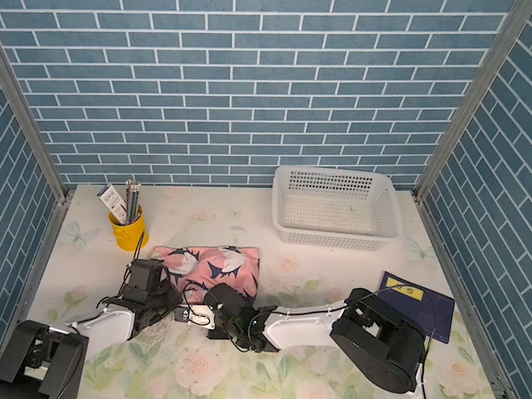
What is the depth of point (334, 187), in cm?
118.0
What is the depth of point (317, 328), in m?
0.57
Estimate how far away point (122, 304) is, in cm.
69.6
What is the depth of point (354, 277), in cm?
103.3
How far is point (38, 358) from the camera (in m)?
0.50
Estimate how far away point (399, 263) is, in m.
1.08
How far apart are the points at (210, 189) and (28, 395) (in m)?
0.88
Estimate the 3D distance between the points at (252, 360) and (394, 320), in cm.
42.6
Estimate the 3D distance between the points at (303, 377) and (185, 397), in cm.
27.0
